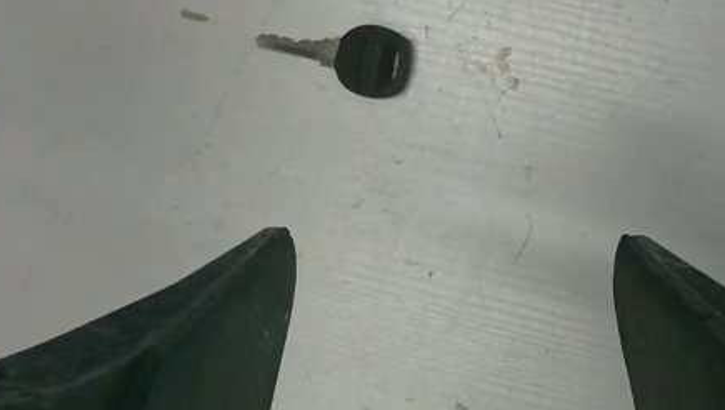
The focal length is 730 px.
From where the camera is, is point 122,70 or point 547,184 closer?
point 547,184

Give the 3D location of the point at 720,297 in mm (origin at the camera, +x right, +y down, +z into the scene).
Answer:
(53, 14, 101)

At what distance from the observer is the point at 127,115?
0.310 m

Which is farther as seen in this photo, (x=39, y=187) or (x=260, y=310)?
(x=39, y=187)

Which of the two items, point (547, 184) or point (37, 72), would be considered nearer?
point (547, 184)

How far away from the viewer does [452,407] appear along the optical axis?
0.276 m

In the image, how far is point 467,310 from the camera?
0.269 m

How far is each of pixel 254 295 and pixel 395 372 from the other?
0.167 metres

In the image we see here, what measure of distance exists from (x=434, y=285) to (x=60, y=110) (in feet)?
0.572

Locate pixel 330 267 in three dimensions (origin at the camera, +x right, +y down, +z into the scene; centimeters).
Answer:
(-1.1, 2.4, 28.6)

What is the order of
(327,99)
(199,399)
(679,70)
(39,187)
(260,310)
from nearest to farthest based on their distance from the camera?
1. (199,399)
2. (260,310)
3. (679,70)
4. (327,99)
5. (39,187)

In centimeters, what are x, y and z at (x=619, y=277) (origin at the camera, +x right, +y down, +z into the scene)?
(5.1, 1.4, 13.9)

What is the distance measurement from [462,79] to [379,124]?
3.6cm

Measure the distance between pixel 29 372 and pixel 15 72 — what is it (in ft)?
0.909

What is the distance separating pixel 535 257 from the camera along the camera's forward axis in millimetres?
258

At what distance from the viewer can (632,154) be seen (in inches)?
9.54

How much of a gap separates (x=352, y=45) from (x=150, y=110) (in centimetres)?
9.2

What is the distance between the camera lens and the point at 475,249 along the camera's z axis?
0.266 meters

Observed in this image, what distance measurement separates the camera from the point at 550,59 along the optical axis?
0.248m

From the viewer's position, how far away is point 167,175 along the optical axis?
307 mm

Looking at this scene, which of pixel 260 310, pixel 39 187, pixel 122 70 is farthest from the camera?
pixel 39 187

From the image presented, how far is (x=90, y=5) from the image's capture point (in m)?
0.311

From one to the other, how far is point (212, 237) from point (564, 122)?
0.147 m
